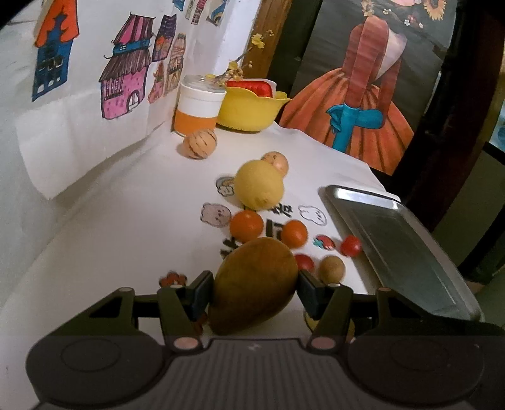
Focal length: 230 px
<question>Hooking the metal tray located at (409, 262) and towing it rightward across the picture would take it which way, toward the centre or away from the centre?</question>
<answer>Away from the centre.</answer>
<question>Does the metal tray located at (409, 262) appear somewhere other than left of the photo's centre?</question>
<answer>Yes.</answer>
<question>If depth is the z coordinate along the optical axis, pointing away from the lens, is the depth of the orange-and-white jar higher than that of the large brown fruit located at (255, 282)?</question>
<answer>Yes.</answer>
